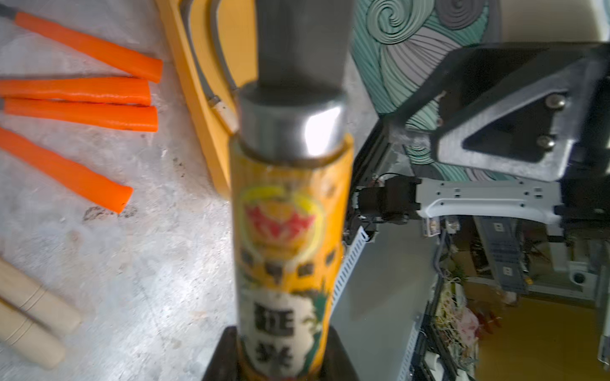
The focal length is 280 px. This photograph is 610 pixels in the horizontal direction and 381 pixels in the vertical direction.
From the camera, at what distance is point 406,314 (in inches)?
32.20

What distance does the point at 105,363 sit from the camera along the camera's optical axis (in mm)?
308

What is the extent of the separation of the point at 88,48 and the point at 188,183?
0.190m

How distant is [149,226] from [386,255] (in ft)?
1.942

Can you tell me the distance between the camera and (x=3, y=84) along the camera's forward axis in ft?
0.789

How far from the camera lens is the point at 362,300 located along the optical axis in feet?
2.209

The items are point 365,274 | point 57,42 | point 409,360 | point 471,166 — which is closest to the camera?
point 471,166

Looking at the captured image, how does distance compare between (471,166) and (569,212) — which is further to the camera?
(569,212)

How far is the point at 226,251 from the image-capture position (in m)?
0.426

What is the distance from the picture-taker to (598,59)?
14.4 centimetres

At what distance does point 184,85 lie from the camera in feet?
1.181

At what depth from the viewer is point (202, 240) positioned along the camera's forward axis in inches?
15.68

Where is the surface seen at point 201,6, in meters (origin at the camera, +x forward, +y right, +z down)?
(0.404, -0.158, -0.262)

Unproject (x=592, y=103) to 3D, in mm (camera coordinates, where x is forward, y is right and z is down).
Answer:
(153, 139, -41)

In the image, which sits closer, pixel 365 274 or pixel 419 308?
pixel 365 274

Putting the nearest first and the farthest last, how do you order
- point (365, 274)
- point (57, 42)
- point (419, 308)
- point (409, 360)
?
point (57, 42)
point (365, 274)
point (409, 360)
point (419, 308)

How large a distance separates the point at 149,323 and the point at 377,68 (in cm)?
73.4

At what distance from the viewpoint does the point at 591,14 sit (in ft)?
0.518

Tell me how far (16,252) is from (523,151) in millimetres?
419

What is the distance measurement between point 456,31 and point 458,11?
0.038 meters

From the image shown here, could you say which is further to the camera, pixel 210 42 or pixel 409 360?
pixel 409 360

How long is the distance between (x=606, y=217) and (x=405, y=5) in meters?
0.511

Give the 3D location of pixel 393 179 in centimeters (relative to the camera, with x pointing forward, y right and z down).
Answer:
(60.8, 17.8, -2.2)
